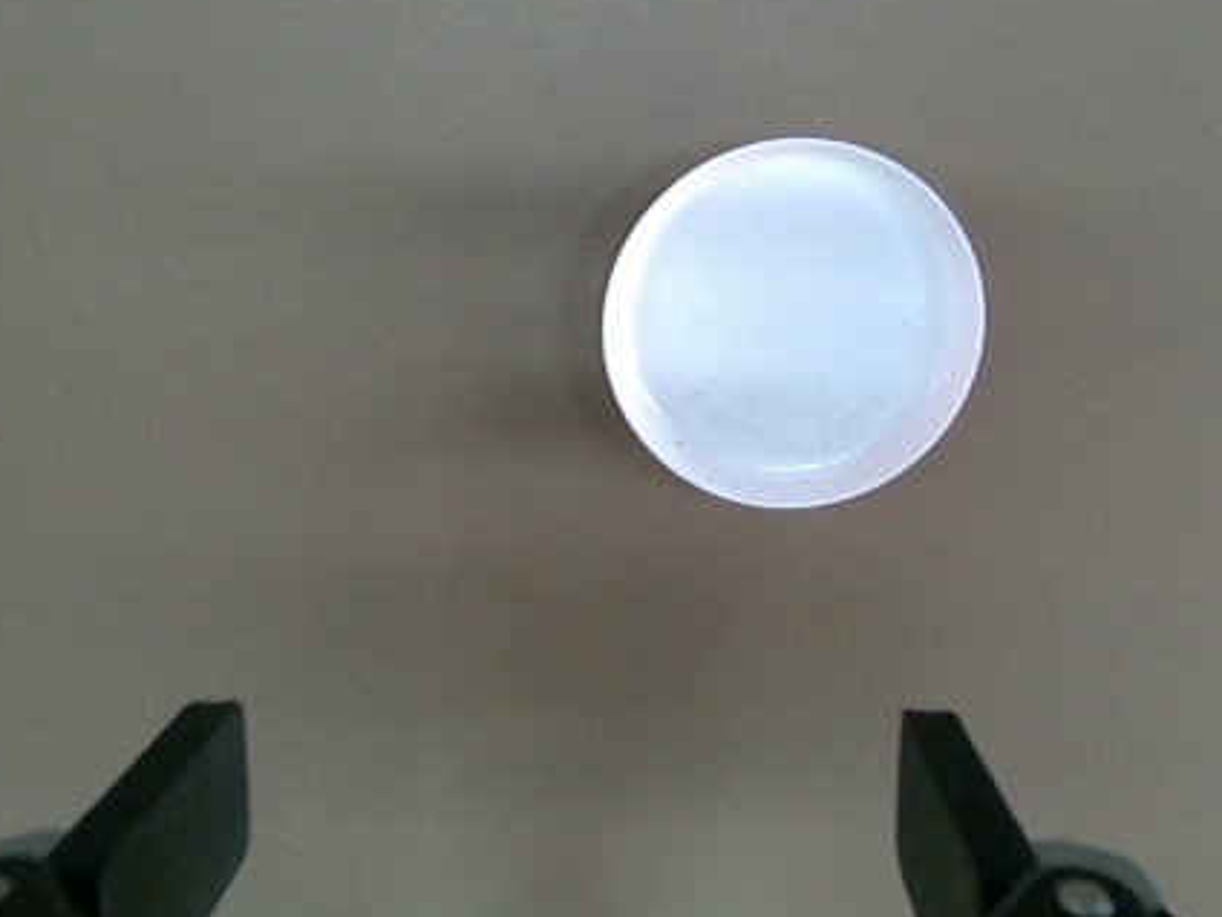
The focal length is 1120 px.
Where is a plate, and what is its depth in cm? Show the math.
Location: (794, 304)
Edge pixels: (603, 322), (984, 322)
Size in the image = 984 - 603 = 381 px
Real size ≈ 18.5 cm
Distance from the camera = focal length × real size / size in the image = 1120 × 18.5 / 381 = 54.4 cm
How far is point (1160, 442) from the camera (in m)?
0.575
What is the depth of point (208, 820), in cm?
13.8
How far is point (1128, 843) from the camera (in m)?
0.632
